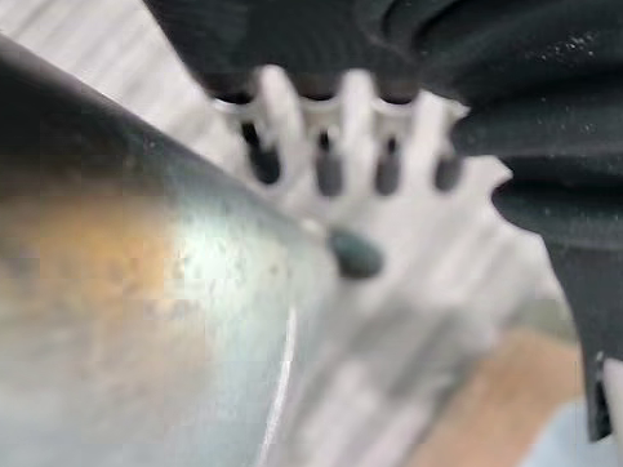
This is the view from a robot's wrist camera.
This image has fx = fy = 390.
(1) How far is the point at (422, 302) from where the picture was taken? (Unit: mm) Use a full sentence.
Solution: Along the camera's viewing axis, the point at (422, 302) is 548 millimetres out.
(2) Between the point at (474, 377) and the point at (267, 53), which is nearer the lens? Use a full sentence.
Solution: Of the point at (267, 53) and the point at (474, 377), the camera is closer to the point at (267, 53).
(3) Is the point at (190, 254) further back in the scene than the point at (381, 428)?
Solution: nope
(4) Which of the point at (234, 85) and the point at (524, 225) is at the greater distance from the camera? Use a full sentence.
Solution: Between the point at (234, 85) and the point at (524, 225), the greater distance from the camera belongs to the point at (234, 85).
